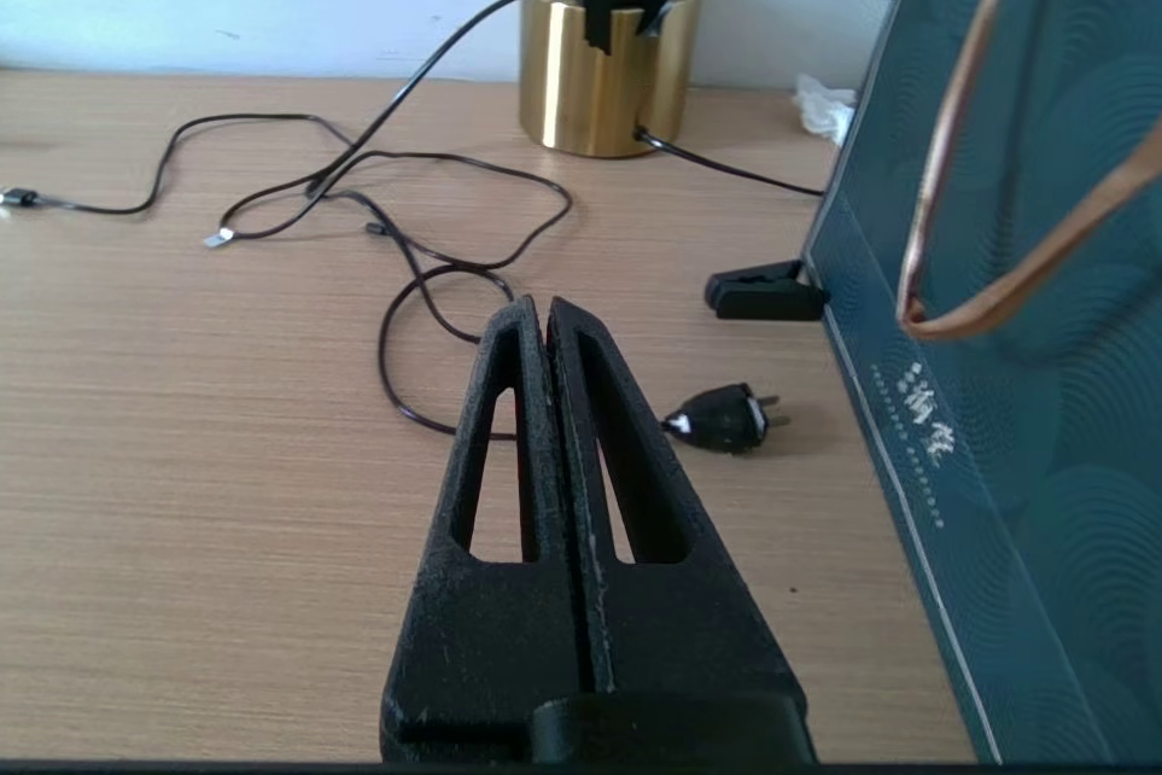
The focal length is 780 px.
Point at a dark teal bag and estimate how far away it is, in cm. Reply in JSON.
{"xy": [1052, 396], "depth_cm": 24.9}
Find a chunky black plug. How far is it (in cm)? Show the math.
Pixel: (725, 417)
Opposite edges: (680, 404), (768, 429)
Span in pixels = √((768 − 680)² + (429 − 404)²) = 91 px
True span ≈ 4.1 cm
Distance = focal length × true span / span in pixels = 780 × 4.1 / 91 = 35.1 cm
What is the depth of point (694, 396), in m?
0.369
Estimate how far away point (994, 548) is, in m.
0.276
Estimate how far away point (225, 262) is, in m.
0.472
